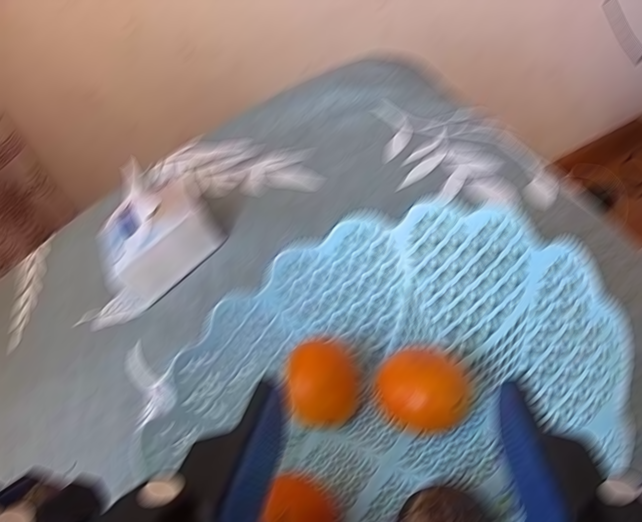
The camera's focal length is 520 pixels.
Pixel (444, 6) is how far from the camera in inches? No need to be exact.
Its depth is about 43 inches.
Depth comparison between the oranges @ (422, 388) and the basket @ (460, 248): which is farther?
Probably the basket.
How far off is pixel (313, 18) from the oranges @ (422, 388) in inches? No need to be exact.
The distance is about 42 inches.
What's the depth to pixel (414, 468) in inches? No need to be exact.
I'd say 8 inches.
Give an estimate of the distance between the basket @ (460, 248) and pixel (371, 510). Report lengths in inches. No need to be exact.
Just about 5 inches.
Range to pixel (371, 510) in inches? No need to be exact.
Maybe 8 inches.
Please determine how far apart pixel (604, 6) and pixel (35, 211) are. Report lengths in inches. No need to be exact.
I'd say 61 inches.
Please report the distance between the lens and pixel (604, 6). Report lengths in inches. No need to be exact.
Around 44 inches.
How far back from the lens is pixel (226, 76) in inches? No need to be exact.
Depth: 45 inches.
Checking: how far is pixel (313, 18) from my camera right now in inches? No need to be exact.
43 inches or so.
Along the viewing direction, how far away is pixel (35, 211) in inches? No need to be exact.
Somewhere near 45 inches.
